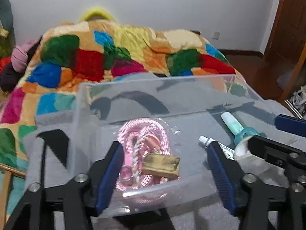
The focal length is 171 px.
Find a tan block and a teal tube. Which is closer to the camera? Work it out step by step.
Tan block: at (162, 165), depth: about 16.8 cm
Teal tube: at (233, 123), depth: about 26.7 cm
Depths: 16.8 < 26.7
Closer: tan block
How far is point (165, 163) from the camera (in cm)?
17.0
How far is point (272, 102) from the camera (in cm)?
36.1
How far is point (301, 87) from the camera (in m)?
1.210
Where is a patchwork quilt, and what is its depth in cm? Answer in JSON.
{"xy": [116, 54], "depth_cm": 67.0}
